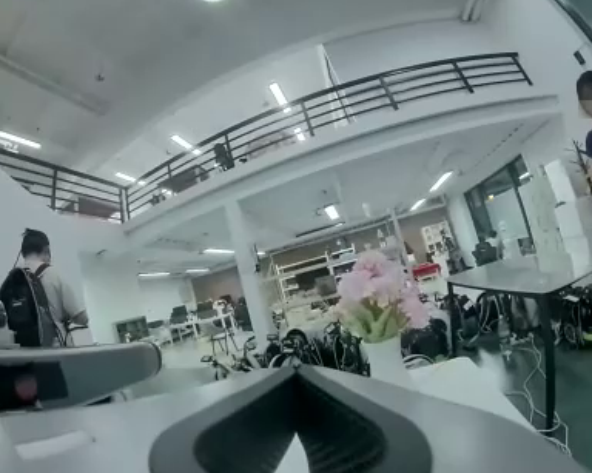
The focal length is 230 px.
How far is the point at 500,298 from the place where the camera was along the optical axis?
1718 mm

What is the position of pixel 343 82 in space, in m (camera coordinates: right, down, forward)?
(0.741, -2.514, 3.391)

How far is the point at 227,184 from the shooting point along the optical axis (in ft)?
10.747

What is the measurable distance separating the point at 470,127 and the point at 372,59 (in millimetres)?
1959

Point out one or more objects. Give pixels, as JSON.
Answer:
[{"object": "flowers", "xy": [378, 291]}]

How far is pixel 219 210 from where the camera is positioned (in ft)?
11.615

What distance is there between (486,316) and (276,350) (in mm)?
2155

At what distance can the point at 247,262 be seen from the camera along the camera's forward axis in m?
3.104

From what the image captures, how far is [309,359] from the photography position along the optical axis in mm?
2024

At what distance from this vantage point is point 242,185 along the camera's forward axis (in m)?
3.261

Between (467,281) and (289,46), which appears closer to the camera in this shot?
(467,281)

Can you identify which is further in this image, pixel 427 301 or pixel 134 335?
pixel 134 335

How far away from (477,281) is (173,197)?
3.947 metres

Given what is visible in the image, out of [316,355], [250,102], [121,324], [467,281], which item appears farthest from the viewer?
[250,102]

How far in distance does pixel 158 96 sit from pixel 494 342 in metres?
6.264

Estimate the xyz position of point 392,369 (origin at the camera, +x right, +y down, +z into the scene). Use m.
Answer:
(0.140, 0.192, 0.291)

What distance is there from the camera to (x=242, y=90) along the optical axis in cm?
507.3

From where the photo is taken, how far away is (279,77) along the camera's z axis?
4927 millimetres
